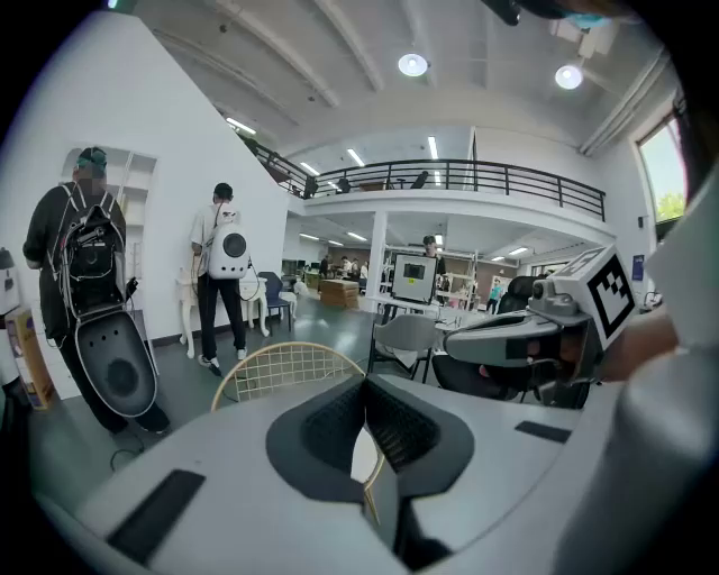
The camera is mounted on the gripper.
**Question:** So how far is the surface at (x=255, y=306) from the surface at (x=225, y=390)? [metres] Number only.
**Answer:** 1.40

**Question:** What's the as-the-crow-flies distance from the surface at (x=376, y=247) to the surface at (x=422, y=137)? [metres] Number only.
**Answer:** 3.93

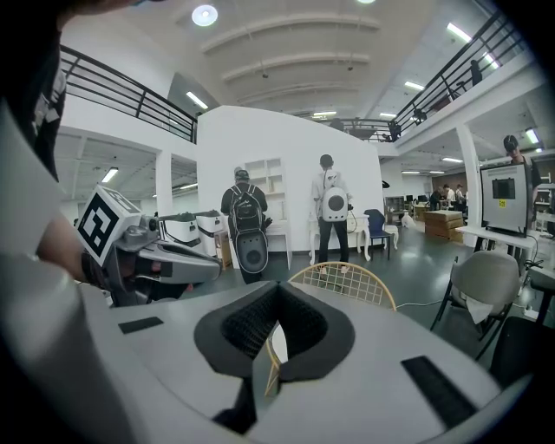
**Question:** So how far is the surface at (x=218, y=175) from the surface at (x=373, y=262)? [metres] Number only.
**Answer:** 3.44

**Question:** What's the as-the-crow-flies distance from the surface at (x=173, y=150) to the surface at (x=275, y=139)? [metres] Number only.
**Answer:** 2.16

